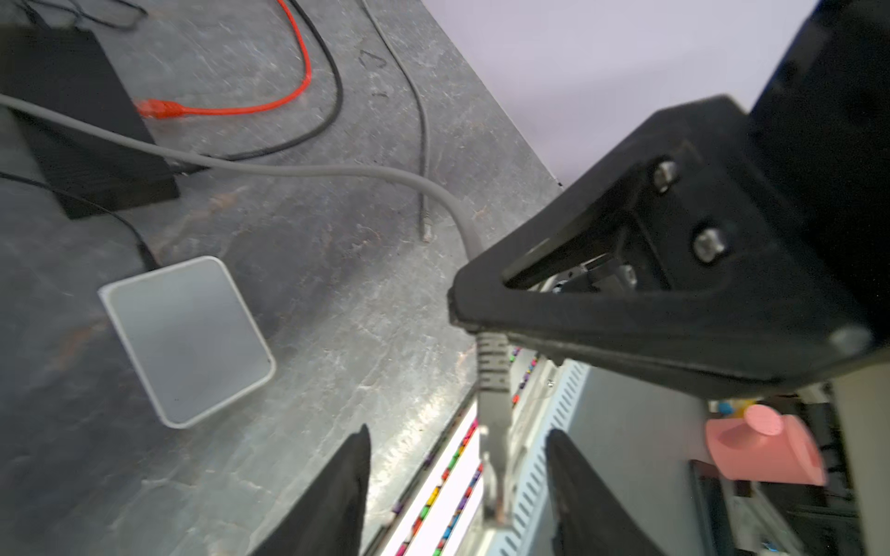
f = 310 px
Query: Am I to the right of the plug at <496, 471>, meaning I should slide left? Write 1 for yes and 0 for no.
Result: 0
